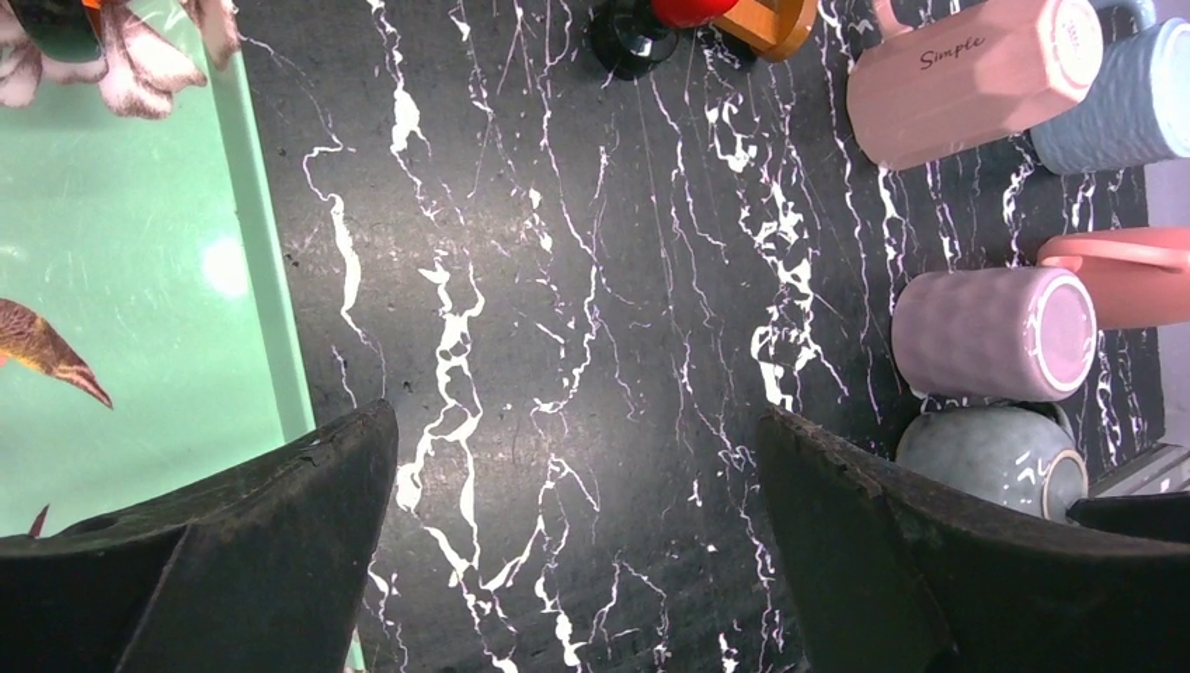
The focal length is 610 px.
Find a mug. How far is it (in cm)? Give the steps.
Position in the image: (1126, 129)
Edge pixels: (1105, 54), (1124, 167)
Size in the image = sqrt((1124 - 1105)^2 + (167 - 54)^2) = 115 px
True size: about 8.7 cm
Depth = focal length * true size / size in the image = 610 * 8.7 / 115 = 46.1 cm
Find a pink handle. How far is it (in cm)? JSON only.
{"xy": [1121, 253], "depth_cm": 44.2}
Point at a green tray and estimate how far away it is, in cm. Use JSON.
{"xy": [138, 232], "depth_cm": 21.8}
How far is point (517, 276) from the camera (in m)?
0.291
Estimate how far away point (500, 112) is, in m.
0.286
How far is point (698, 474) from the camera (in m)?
0.343
